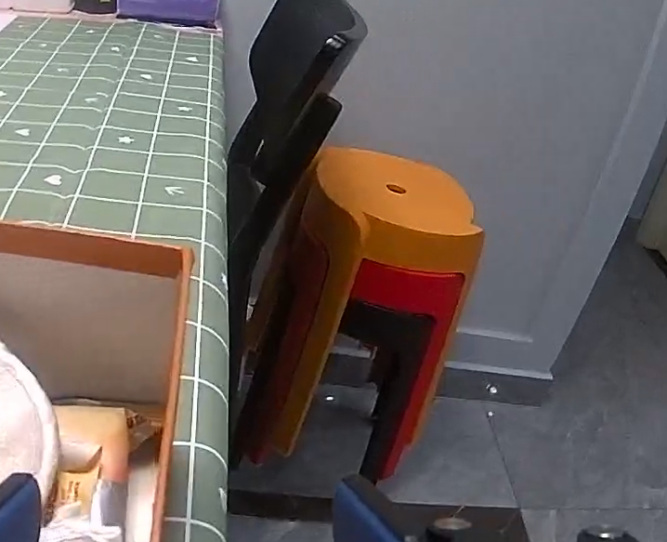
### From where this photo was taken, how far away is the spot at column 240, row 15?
1.10 m

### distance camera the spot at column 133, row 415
0.30 m

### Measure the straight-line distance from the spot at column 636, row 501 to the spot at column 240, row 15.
1.36 m

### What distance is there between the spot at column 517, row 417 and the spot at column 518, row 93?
0.78 m

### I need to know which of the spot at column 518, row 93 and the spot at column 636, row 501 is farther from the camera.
The spot at column 636, row 501

